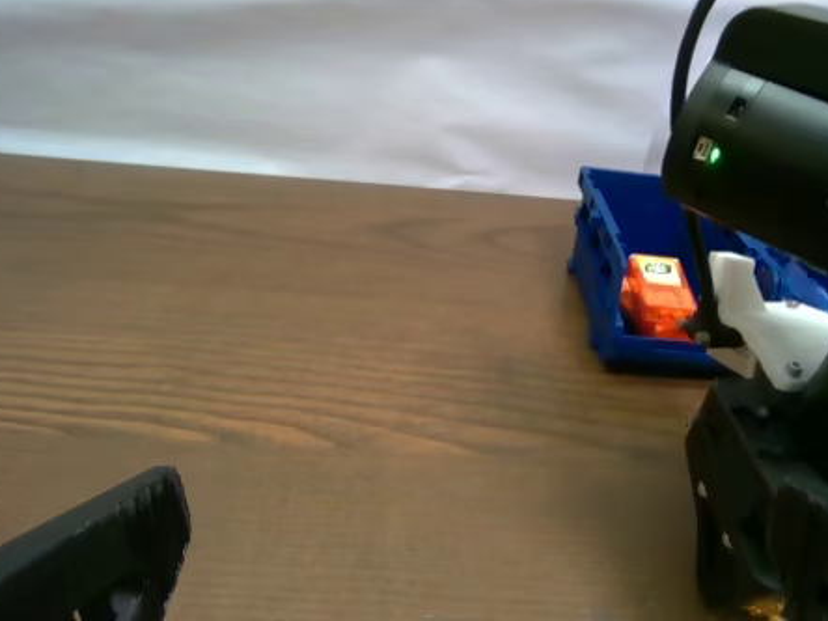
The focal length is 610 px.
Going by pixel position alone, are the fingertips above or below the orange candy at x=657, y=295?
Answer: Below
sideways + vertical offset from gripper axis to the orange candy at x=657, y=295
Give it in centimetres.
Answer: Right by 10.6 cm, then down by 10.7 cm
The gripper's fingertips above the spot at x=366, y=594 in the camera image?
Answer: Yes
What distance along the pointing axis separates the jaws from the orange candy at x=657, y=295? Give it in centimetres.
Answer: 28.7 cm
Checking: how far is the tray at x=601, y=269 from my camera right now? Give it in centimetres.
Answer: 42.1 cm
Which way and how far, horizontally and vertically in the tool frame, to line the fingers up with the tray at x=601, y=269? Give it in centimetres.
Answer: Right by 7.4 cm, then down by 10.3 cm
